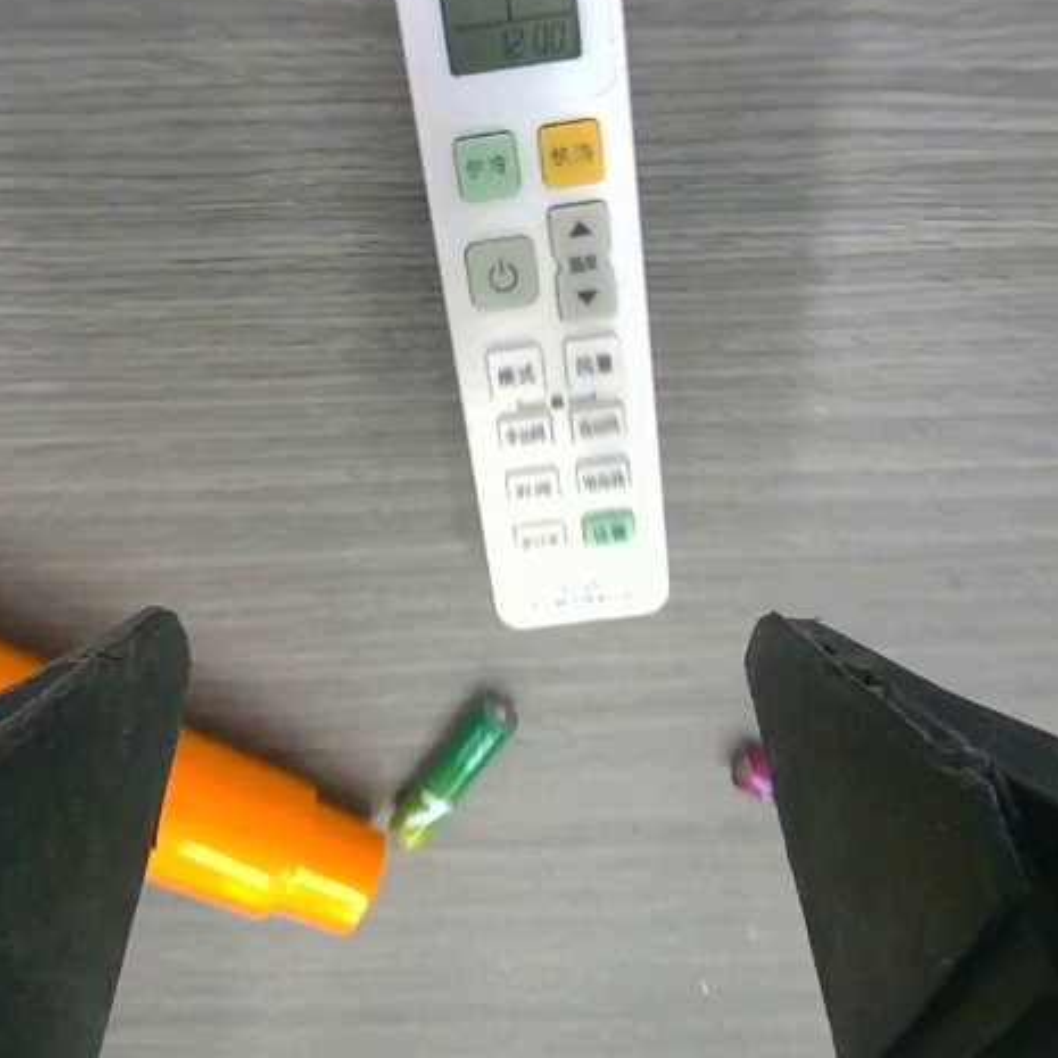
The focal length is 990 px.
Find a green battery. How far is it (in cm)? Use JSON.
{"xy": [488, 722], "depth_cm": 22.3}
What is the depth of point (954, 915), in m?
0.088
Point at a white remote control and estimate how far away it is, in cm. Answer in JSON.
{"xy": [515, 28], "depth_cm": 15.4}
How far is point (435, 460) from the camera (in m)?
0.206
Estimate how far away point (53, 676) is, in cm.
11.3
